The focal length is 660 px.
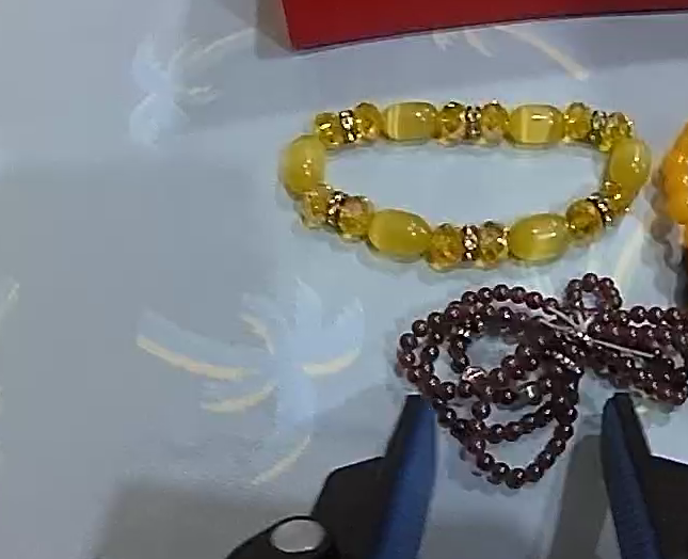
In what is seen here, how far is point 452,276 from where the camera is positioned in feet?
0.469

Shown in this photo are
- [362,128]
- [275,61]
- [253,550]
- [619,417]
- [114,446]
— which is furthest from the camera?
[275,61]

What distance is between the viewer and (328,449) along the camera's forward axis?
13.0 cm

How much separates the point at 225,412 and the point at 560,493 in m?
0.070

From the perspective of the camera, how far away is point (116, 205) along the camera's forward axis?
0.536 feet

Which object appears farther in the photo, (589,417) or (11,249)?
(11,249)

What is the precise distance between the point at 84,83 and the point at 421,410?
145mm

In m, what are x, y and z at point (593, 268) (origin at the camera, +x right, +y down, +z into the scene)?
(0.055, -0.002, 0.139)

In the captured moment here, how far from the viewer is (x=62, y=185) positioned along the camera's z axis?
0.556ft

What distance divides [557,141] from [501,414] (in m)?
0.070

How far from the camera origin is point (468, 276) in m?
0.142

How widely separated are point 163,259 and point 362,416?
2.40 inches

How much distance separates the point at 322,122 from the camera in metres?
0.159

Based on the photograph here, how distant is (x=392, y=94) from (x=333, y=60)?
2.2cm

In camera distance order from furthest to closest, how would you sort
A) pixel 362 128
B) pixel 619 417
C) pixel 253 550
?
pixel 362 128 → pixel 619 417 → pixel 253 550

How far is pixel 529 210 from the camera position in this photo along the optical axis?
0.147 meters

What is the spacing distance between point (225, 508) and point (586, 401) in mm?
77

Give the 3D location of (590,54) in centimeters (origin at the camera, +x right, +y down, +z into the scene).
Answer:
(6.7, -6.3, 16.6)

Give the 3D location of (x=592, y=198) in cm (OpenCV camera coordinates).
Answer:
(5.6, -1.8, 14.0)

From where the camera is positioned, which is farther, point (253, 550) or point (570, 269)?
point (570, 269)

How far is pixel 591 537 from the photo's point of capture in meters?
0.114

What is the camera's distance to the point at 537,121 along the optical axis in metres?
0.151
